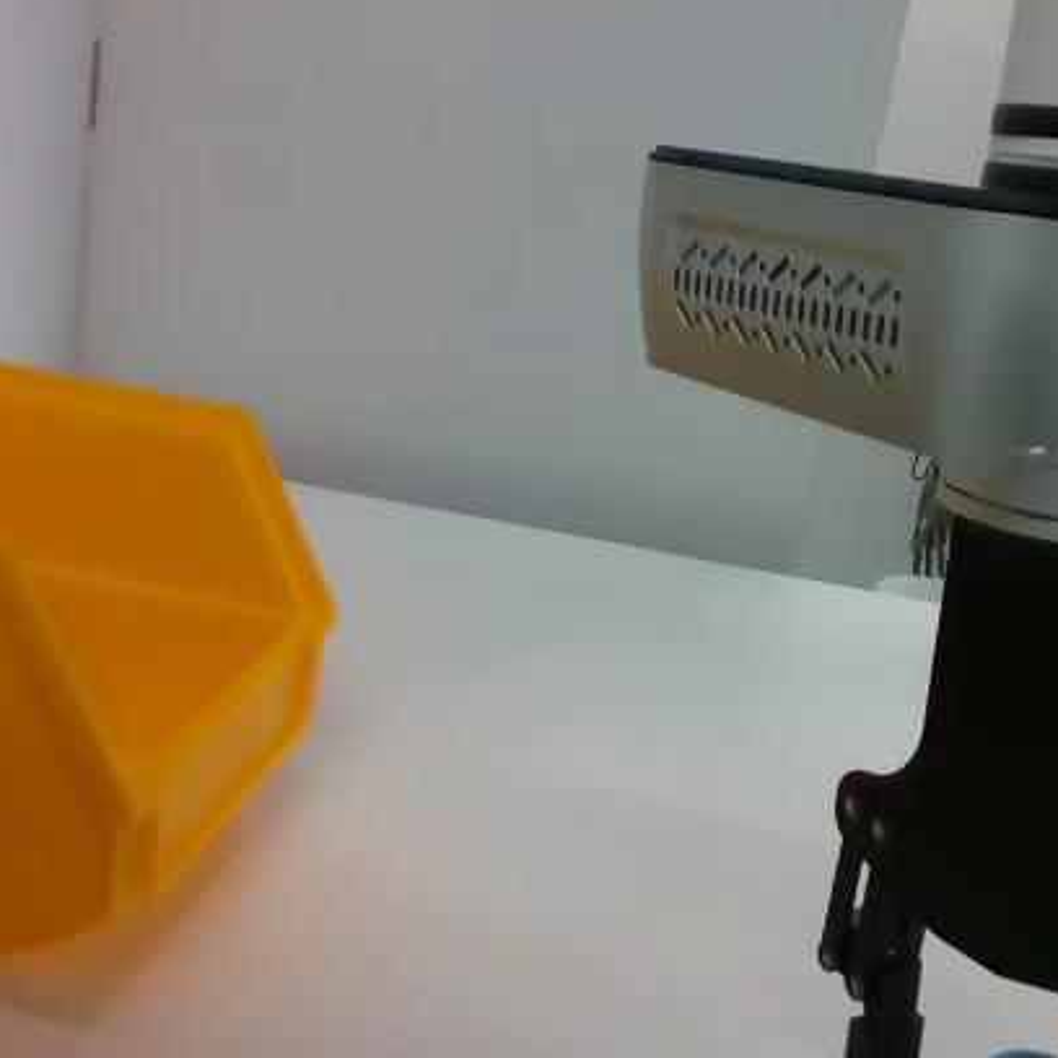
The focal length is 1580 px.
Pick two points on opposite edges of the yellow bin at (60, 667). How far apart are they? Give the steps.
Physical size ≈ 18.0 cm
Opposite edges: (80, 379), (80, 986)
Size in pixels = 986 - 379 = 607 px
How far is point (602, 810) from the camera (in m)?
0.525
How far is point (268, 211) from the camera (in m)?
0.815
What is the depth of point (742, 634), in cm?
69.9
